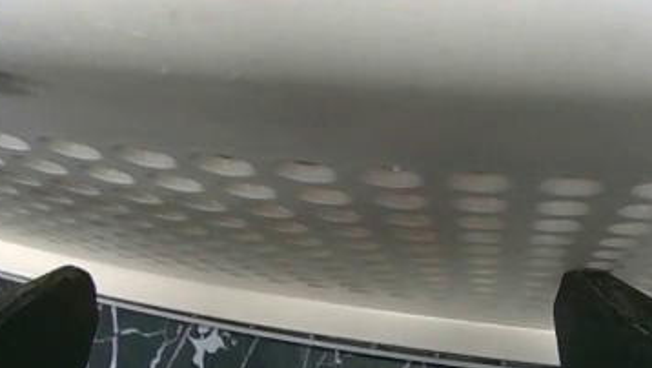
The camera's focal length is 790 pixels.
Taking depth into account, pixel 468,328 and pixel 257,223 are 10cm apart.
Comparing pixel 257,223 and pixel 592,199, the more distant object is pixel 257,223.
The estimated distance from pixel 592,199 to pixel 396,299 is 11cm.
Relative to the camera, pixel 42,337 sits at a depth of 13cm.
